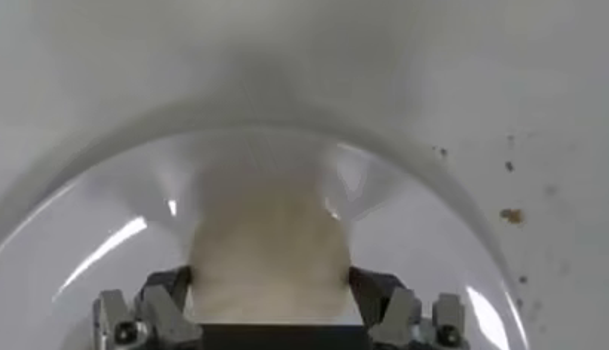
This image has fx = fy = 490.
> Between the spot at column 403, row 233 and the plate located at column 36, row 275, what's closest to the camera?
the plate located at column 36, row 275
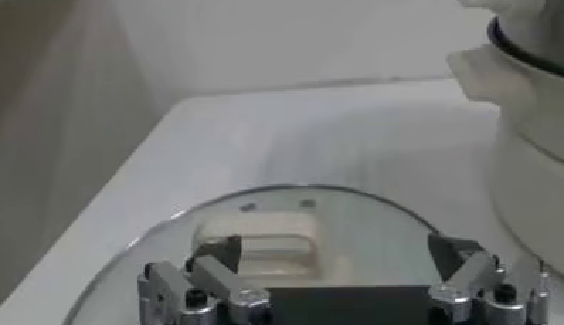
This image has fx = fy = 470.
> Between the spot at column 486, row 148 and the spot at column 109, row 46, what's closest to the camera?
the spot at column 486, row 148
